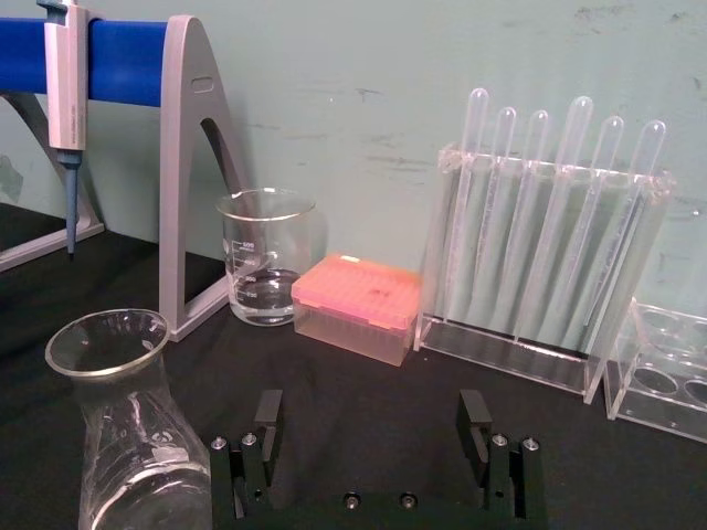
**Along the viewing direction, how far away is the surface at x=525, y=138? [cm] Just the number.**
35.6

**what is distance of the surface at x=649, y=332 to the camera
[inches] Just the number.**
13.5

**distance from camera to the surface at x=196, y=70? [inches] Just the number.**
14.1

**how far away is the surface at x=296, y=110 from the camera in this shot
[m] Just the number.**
0.434

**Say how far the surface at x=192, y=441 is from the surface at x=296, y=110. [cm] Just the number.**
33.1

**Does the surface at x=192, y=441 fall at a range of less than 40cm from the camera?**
Yes.

